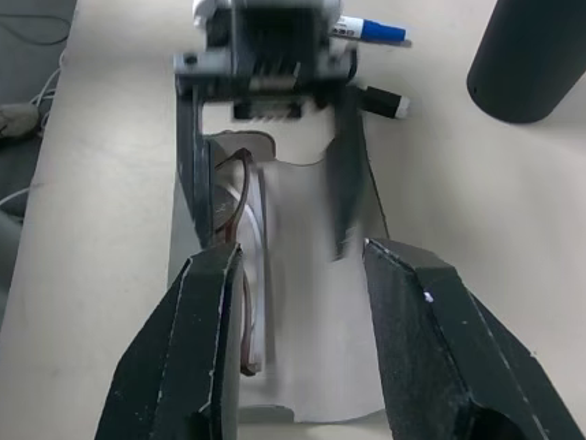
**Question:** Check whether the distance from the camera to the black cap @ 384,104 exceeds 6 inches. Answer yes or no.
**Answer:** Yes

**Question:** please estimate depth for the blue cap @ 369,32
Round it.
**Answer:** 15 inches

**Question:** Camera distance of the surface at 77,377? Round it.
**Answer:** 10 inches

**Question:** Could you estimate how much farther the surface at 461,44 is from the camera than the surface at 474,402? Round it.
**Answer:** 13 inches

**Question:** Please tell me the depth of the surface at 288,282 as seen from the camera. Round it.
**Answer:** 11 inches

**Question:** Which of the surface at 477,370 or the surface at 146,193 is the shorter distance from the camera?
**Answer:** The surface at 477,370

